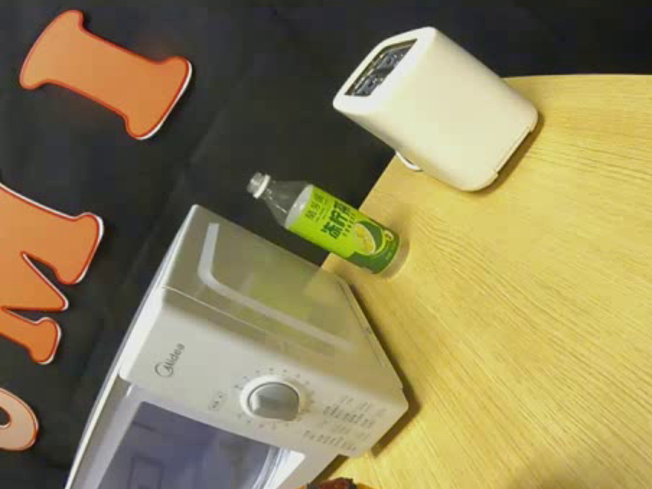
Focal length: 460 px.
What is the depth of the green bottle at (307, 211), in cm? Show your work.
Physical size ≈ 20.0 cm
Endpoints: (251, 180), (395, 260)
Size in the image = √((395 - 251)² + (260 - 180)²) = 165 px
Depth = focal length · physical size / size in the image = 460 · 20.0 / 165 = 55.8 cm
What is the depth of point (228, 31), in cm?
66.8
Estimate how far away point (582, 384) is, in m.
0.271
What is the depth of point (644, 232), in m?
0.281
